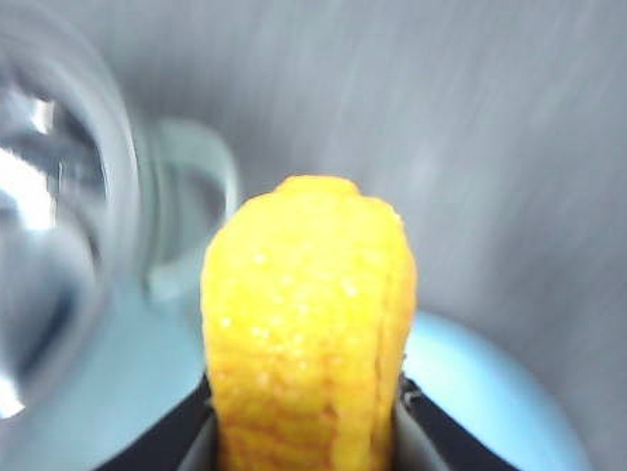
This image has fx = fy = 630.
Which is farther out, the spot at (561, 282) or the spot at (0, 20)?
The spot at (561, 282).
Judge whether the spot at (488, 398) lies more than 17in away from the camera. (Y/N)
N.
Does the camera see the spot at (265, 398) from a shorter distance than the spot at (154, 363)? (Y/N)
Y.
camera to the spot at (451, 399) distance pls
12.6in.
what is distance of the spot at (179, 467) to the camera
3.6in.
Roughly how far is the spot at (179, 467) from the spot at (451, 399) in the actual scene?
9.9in.
